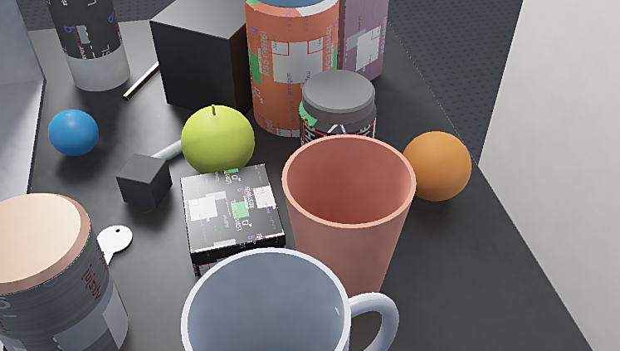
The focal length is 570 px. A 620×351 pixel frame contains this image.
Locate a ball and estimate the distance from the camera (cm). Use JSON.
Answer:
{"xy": [73, 133], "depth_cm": 51.2}

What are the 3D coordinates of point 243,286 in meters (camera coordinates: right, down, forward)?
(-0.038, 0.064, 0.328)

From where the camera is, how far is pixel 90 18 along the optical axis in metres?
0.561

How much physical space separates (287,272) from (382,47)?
1.177 feet

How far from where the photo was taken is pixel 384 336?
34.0cm

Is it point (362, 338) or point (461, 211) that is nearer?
point (362, 338)

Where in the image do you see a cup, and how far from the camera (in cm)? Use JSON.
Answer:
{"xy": [349, 197], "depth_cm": 42.5}

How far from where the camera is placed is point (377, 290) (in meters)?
0.417

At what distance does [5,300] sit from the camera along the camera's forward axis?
30.9 centimetres

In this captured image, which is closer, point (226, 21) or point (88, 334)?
point (88, 334)

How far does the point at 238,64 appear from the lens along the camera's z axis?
53.9cm

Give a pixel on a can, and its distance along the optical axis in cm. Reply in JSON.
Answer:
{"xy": [46, 285], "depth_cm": 31.2}

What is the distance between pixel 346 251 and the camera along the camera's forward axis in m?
0.353

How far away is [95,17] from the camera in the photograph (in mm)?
563

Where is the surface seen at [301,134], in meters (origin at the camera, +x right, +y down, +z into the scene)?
(-0.007, -0.033, 0.467)

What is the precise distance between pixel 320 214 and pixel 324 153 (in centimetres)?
5.5

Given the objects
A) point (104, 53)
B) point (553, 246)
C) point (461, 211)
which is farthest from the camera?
point (553, 246)

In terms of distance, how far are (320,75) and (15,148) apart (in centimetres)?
29.8

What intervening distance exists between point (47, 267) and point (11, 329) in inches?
2.00

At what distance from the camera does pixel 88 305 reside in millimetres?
345

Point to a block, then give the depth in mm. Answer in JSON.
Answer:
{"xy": [144, 180], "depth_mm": 473}
